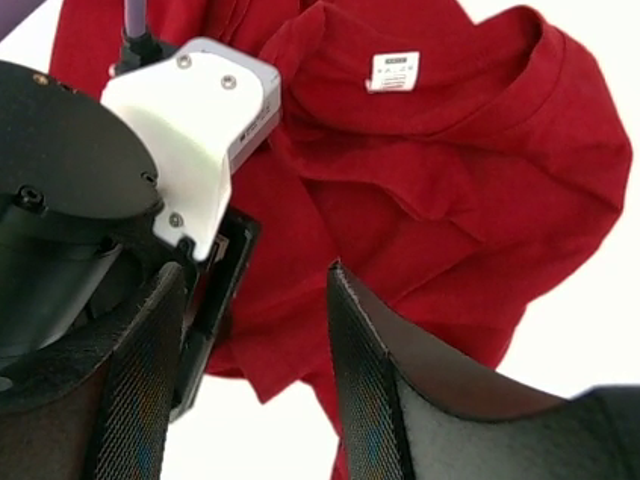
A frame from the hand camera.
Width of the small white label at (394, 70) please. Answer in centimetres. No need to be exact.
2 cm

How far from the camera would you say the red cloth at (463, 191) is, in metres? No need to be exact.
0.30 m

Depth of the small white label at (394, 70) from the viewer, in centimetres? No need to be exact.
28 cm

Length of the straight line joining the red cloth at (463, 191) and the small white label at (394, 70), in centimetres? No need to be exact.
7 cm

